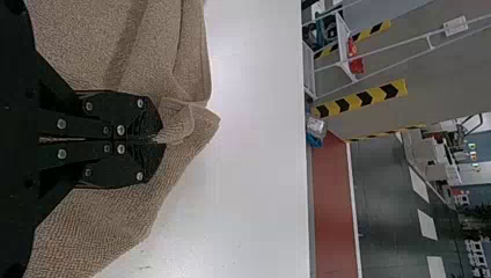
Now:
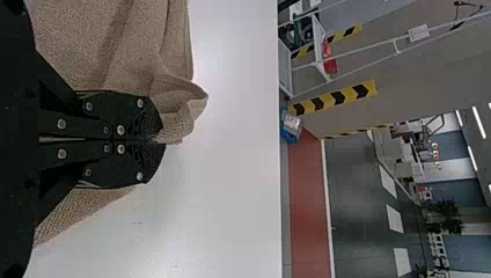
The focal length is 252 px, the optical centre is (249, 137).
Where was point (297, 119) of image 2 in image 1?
[320, 122]
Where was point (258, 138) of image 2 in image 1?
[283, 153]
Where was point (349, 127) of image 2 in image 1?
[377, 130]
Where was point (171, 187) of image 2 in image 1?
[185, 218]
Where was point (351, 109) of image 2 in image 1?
[379, 110]
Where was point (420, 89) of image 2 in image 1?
[458, 87]
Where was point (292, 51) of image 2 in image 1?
[315, 51]
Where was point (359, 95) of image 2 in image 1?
[388, 95]
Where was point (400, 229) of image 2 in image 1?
[433, 236]
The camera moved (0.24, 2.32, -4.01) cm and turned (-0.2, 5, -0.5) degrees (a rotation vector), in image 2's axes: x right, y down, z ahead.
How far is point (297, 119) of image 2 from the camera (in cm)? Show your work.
In image 1: (320, 122)
Lens distortion: small
With the camera's turn undone = (320, 122) rotated by (0.2, -5, 0.5) degrees = (297, 122)
Shift in y = 122 - 119 = 3 px, too small to triangulate
Depth by eye ~ 225.2 cm
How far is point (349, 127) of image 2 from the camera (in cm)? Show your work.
In image 1: (377, 130)
Lens distortion: small
With the camera's turn undone = (377, 130) rotated by (0.2, -5, 0.5) degrees = (351, 130)
Shift in y = 130 - 127 = 3 px, too small to triangulate
Depth by eye ~ 264.8 cm
